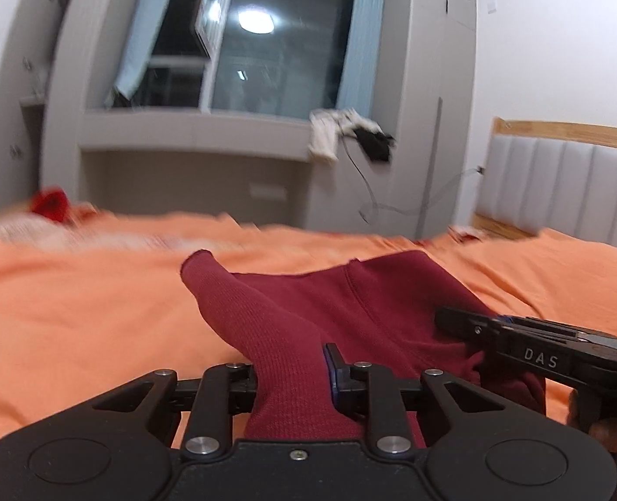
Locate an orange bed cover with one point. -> (55, 321)
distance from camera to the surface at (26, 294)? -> about 306 mm
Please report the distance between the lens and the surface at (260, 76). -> about 2200 mm
